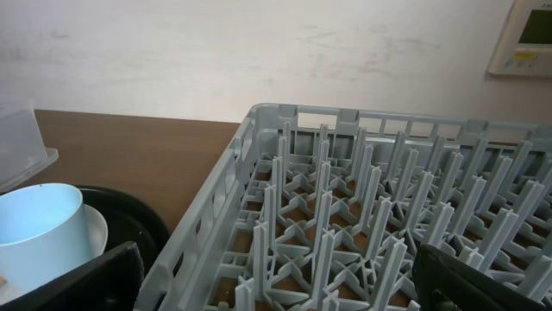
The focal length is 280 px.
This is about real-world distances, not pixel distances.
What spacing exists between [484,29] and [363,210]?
0.422 m

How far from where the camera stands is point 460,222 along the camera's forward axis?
0.318 m

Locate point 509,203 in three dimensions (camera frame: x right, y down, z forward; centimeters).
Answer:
(33.0, 6.8, 38.8)

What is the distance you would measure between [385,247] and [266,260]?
13.1 cm

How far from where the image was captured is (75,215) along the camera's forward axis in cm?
23.0

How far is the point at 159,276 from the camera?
0.173 metres

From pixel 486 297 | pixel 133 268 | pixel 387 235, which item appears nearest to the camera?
pixel 486 297

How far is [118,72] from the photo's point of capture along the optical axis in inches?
24.06

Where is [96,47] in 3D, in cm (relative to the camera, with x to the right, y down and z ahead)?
(-37.8, -22.9, 59.0)

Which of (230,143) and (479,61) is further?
(479,61)

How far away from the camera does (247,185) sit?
0.397m

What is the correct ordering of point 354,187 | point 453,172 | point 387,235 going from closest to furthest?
point 387,235 → point 453,172 → point 354,187

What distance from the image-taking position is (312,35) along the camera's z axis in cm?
53.0

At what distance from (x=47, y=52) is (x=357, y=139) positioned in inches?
26.78

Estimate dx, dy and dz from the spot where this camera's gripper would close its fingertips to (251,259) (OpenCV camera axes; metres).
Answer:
(-0.022, 0.071, 0.187)

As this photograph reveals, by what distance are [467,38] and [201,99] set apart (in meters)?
0.530

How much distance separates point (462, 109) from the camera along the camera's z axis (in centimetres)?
55.8

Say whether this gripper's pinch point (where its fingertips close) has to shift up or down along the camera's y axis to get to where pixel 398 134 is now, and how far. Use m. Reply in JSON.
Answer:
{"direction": "up", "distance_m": 0.064}

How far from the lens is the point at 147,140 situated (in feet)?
1.806

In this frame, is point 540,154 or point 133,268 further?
point 540,154

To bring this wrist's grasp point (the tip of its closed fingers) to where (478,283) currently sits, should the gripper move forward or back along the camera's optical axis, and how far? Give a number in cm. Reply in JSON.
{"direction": "back", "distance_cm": 2.8}

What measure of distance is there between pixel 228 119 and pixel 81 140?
0.965ft

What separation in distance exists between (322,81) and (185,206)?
14.22 inches

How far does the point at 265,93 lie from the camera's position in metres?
0.594

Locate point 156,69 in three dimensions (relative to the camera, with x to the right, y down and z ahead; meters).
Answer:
(-0.251, -0.183, 0.598)

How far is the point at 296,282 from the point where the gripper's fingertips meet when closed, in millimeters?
195

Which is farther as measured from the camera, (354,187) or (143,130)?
(143,130)
